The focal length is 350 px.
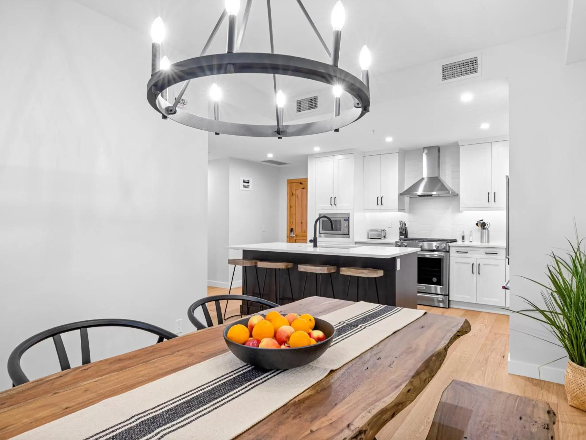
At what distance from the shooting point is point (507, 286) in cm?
391

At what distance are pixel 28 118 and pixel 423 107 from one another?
347 centimetres

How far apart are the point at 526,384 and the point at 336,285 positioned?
6.06ft

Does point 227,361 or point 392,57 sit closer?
point 227,361

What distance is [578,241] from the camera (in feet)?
8.44

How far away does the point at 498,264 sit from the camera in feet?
15.7

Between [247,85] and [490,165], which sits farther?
[490,165]

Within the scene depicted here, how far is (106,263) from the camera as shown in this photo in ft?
8.79

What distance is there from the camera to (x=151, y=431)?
821 millimetres

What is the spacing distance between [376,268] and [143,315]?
2.20 meters

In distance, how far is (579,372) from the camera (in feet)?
7.42

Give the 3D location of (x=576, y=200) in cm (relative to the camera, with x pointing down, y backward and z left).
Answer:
(-14, -259, -210)

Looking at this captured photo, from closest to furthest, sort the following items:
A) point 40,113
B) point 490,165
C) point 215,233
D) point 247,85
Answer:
point 40,113 → point 247,85 → point 490,165 → point 215,233

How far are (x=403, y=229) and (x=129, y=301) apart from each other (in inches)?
180

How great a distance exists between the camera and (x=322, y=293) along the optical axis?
3950 millimetres

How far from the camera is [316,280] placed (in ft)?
13.1

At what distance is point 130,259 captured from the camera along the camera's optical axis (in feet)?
9.32

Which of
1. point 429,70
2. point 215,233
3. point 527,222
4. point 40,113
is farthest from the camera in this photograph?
point 215,233

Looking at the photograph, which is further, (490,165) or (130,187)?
(490,165)

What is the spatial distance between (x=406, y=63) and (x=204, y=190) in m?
2.28

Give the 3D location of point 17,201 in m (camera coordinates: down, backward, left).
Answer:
(-0.12, -2.22, 1.70)

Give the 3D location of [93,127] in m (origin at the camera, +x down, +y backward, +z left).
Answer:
(-0.67, -2.61, 1.45)

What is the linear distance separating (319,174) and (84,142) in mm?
4336
